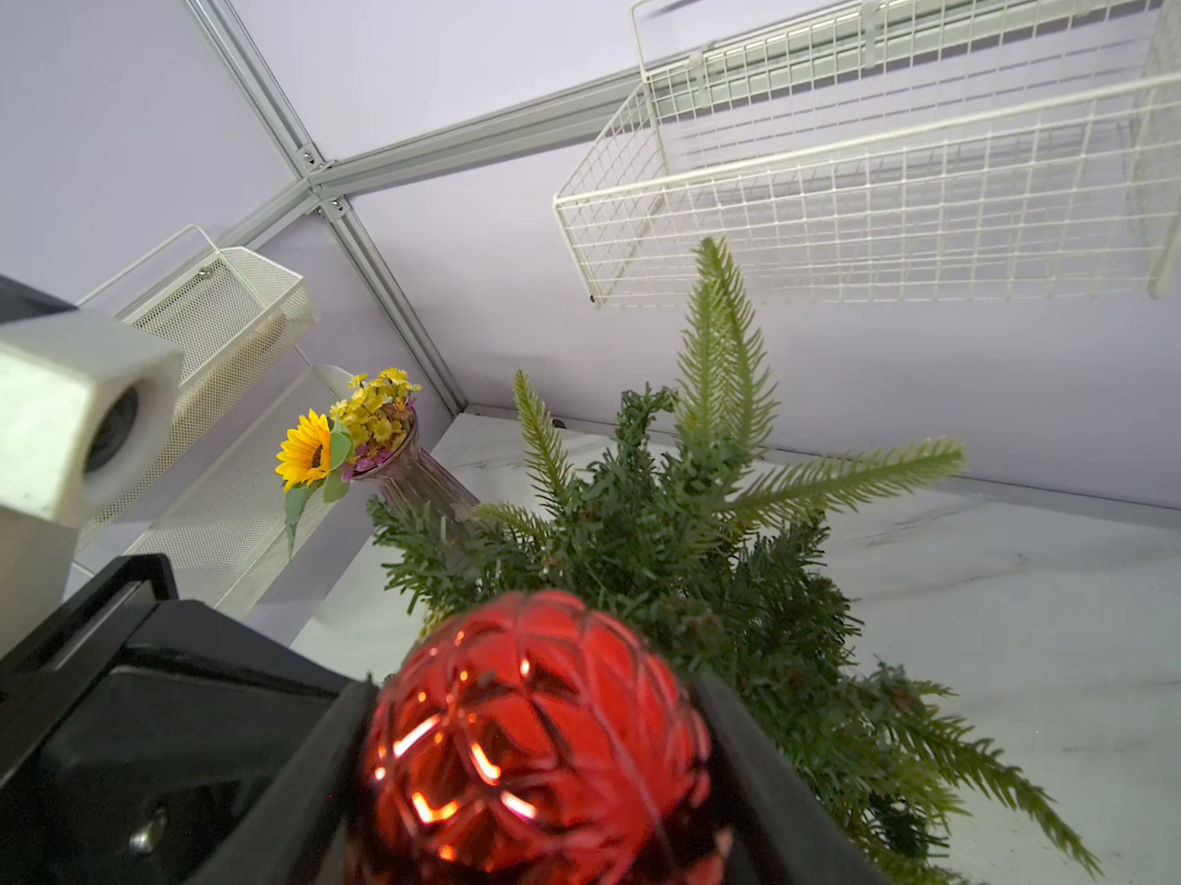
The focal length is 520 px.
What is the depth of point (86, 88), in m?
0.51
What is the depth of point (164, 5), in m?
0.55
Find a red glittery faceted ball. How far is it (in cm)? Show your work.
Position in the image: (535, 748)
Edge pixels: (367, 738), (708, 738)
Size in pixels = 708 - 367 = 341 px
Actual size ≈ 4.7 cm
Distance from the camera = focal length * actual size / size in pixels = 520 * 4.7 / 341 = 7.2 cm
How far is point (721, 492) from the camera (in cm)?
16.6
